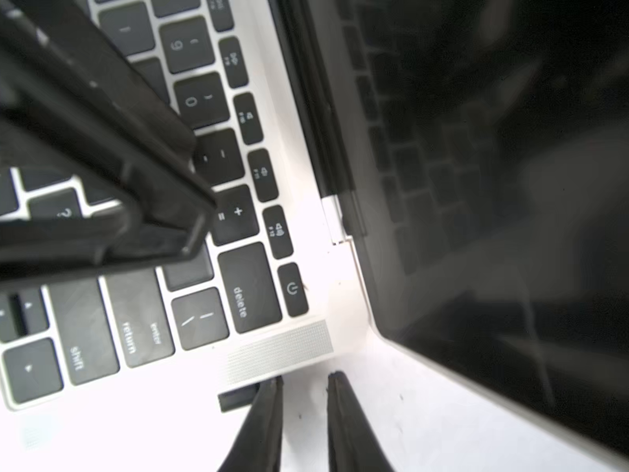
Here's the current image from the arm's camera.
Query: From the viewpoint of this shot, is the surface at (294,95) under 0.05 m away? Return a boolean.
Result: false
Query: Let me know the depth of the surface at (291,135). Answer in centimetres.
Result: around 9.7 cm
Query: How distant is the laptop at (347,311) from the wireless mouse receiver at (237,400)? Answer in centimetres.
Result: around 5.0 cm
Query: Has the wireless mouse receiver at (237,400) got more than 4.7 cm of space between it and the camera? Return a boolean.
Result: true
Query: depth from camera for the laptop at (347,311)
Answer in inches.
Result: around 3.8 in
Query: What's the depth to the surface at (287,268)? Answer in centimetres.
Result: around 9.5 cm
